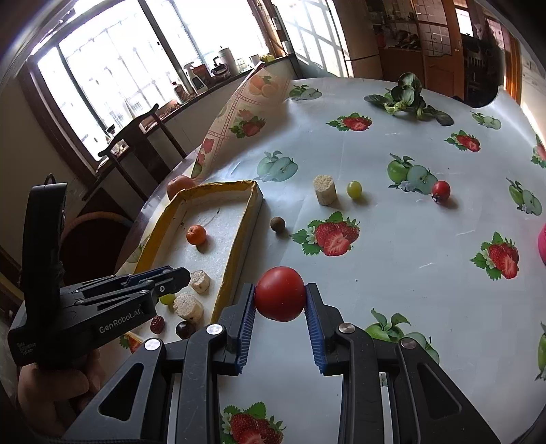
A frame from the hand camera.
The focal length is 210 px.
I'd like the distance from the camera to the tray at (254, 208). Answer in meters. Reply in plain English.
Seen from the camera, the tray at (254, 208) lies at a depth of 0.326m.

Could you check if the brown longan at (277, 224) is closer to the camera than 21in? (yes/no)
yes

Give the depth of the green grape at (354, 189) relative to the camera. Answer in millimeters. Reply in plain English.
The range from the camera to the green grape at (354, 189) is 290mm.

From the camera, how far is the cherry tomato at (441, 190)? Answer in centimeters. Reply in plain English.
In camera coordinates, the cherry tomato at (441, 190) has a depth of 22.9cm.

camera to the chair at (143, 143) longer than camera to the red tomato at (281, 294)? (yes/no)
yes

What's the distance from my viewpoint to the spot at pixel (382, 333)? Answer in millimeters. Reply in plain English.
The z-distance from the camera to the spot at pixel (382, 333) is 177mm.

